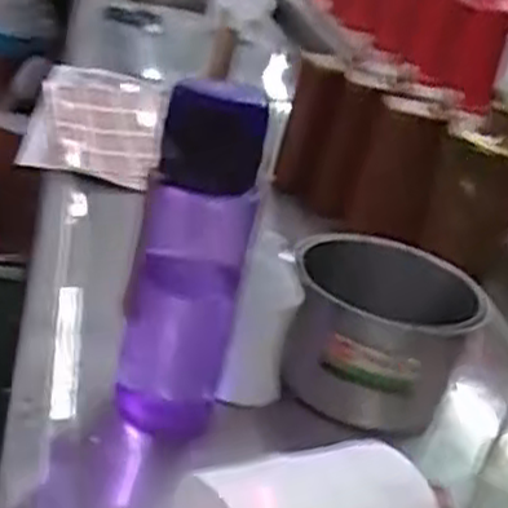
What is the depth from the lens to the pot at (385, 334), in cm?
68.5
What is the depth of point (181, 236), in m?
0.544
